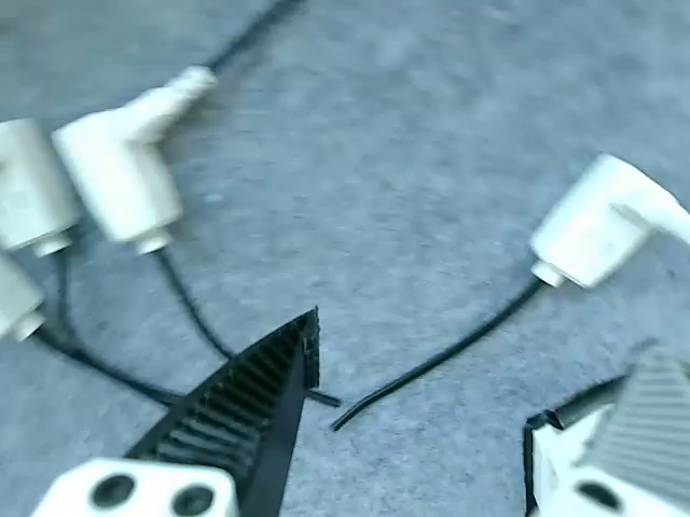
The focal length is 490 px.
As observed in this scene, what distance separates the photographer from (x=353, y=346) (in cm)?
24.4

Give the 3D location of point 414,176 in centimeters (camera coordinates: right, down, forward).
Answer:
(3.0, -3.6, 20.9)

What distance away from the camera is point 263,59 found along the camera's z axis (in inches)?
7.67

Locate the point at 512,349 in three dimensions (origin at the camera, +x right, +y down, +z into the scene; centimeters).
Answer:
(8.2, 4.4, 24.0)

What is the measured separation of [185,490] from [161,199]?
14.8cm

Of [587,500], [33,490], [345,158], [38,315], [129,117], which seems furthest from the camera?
[33,490]

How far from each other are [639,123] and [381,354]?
0.152 m

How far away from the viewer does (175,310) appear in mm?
241

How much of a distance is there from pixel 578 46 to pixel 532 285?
101 millimetres

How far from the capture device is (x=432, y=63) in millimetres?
192

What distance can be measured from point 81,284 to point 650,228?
255 mm

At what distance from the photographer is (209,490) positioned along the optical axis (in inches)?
2.86

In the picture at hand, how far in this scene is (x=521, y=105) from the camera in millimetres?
196

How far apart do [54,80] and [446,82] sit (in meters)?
0.161

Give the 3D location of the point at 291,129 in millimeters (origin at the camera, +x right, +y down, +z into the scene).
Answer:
(-23, -54, 204)

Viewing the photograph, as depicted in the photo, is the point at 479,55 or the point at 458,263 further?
the point at 458,263

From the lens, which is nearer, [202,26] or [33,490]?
[202,26]

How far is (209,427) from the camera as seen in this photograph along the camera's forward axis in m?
0.090

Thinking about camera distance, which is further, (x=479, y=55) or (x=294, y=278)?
(x=294, y=278)

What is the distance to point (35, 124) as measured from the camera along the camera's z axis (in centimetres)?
20.9

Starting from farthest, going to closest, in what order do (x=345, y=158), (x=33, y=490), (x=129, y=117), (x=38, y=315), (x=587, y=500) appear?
(x=33, y=490) > (x=38, y=315) > (x=345, y=158) > (x=129, y=117) > (x=587, y=500)

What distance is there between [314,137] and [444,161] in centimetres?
5.6

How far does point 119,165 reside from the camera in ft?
0.608
